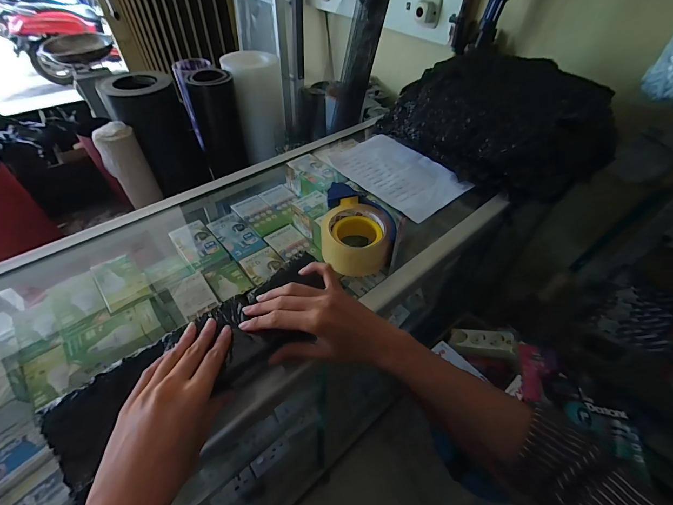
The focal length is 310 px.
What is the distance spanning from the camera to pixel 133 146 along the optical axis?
3.570 feet

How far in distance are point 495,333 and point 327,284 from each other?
66.5 centimetres

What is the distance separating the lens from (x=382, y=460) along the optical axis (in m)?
1.201

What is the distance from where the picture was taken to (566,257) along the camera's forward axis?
114.6 centimetres

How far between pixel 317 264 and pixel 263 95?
126.0 cm

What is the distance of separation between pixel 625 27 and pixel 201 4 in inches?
88.14

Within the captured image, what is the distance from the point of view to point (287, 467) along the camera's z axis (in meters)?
0.977

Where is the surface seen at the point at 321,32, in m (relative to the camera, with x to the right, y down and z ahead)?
(-0.076, -1.129, 1.580)

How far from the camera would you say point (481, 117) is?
0.597 m

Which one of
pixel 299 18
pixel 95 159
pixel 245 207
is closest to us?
pixel 245 207

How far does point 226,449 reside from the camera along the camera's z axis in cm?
67.9

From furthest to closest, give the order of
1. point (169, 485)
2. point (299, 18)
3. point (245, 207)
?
point (299, 18), point (245, 207), point (169, 485)

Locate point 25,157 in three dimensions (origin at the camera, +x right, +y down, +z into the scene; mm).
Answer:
(-1199, -367, 1195)

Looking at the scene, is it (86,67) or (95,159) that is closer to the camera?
(95,159)

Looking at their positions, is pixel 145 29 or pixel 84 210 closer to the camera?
pixel 84 210

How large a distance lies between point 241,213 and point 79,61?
1.371 meters

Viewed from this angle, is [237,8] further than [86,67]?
Yes

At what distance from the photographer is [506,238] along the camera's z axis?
1300 millimetres

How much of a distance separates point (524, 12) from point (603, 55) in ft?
0.922

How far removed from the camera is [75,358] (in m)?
0.413

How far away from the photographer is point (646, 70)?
750 mm

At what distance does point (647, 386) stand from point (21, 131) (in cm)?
252.1

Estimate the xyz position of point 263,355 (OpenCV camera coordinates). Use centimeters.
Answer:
(-7.1, 10.0, 30.1)
